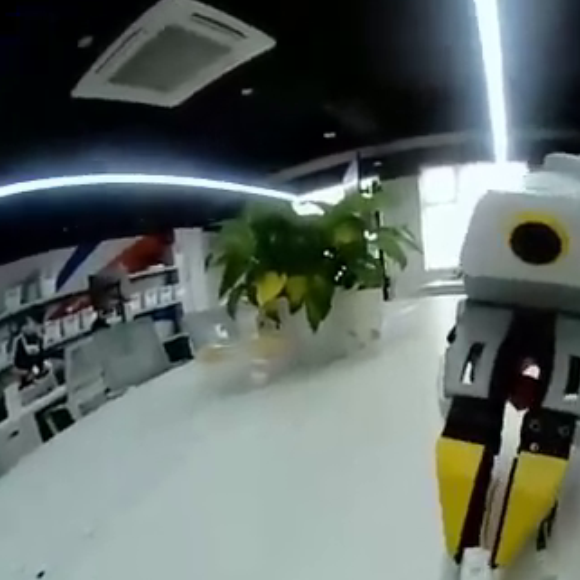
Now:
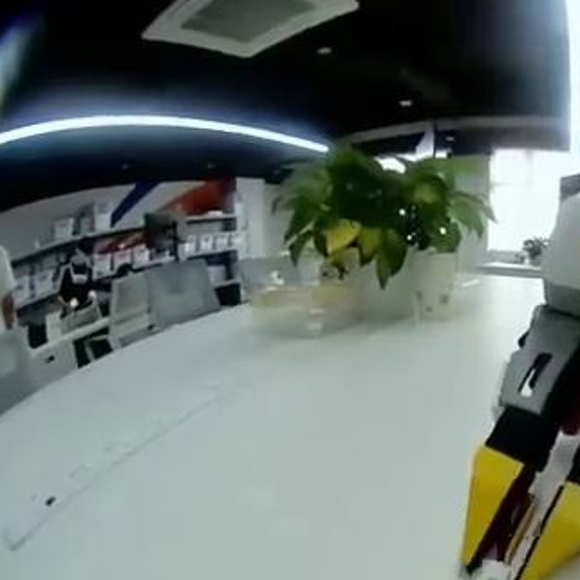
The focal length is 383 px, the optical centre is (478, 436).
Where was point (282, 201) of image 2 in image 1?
[213, 258]
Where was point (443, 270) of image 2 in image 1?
[371, 305]
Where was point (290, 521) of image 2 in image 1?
[245, 564]
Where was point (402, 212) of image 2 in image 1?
[326, 254]
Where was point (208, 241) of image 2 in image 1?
[152, 296]
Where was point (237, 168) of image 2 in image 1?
[173, 220]
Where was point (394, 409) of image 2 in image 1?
[329, 451]
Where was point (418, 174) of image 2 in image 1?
[336, 216]
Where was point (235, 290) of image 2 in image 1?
[184, 343]
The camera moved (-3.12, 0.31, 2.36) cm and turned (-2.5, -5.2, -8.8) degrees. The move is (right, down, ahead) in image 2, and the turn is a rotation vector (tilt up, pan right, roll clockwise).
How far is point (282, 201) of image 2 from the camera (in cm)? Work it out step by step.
In image 1: (213, 258)
Lens distortion: too large to triangulate
Depth by eye ≈ 50.1 cm
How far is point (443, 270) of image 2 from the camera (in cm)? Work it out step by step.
In image 1: (371, 305)
Lens distortion: too large to triangulate
Depth by eye ≈ 58.3 cm
